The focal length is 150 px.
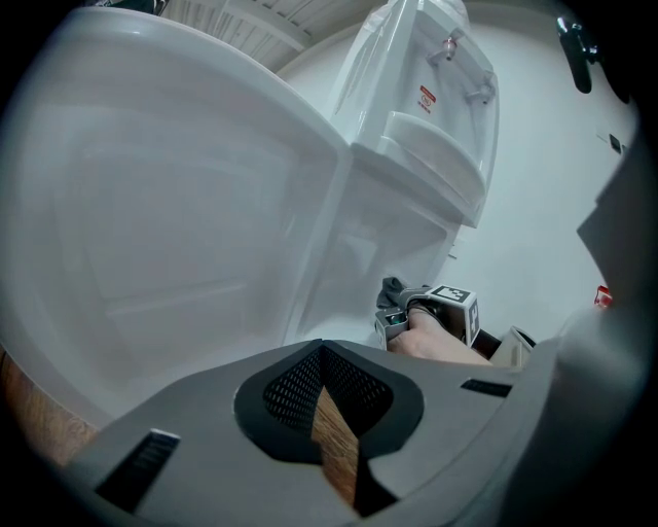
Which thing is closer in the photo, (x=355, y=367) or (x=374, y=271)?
(x=355, y=367)

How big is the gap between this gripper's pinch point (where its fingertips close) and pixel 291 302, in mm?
102

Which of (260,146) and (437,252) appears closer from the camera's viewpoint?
(260,146)

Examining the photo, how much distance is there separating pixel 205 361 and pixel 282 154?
259 mm

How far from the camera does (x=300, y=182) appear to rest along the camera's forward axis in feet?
0.47

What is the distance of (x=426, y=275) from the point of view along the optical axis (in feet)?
1.02

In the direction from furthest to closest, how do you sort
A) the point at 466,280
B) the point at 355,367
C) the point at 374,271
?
the point at 466,280 > the point at 374,271 > the point at 355,367

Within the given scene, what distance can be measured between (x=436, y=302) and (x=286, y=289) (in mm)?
209

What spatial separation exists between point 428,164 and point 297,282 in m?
0.22

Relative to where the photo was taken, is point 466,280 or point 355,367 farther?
point 466,280

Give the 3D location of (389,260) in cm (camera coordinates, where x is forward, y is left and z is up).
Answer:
(37.4, -15.5, 0.4)

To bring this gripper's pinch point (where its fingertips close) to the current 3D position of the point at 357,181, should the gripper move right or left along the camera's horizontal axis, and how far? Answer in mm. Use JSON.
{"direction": "right", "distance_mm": 31}

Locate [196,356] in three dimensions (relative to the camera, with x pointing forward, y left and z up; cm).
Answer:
(14.0, 16.0, -11.6)

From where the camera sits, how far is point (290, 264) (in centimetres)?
17.7

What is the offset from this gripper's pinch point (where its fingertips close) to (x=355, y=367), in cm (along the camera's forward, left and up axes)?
(-3.9, -0.6, -0.1)

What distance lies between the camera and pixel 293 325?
220mm

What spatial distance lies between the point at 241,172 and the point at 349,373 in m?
0.16

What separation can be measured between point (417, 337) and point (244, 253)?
0.727 feet

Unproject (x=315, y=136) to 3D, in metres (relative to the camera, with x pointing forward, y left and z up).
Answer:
(0.109, 0.010, 0.106)

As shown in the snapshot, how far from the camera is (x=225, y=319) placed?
0.514 ft

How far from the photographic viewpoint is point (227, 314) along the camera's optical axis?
0.16 meters

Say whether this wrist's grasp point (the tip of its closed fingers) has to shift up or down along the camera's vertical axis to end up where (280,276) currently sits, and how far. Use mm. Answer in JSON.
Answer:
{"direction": "up", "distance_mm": 37}

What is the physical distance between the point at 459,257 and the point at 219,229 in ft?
2.88

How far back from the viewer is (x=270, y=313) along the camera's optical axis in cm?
19.7

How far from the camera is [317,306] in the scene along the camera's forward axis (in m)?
0.32

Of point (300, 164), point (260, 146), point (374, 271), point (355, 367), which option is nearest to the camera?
point (355, 367)

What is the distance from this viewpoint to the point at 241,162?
0.10 m
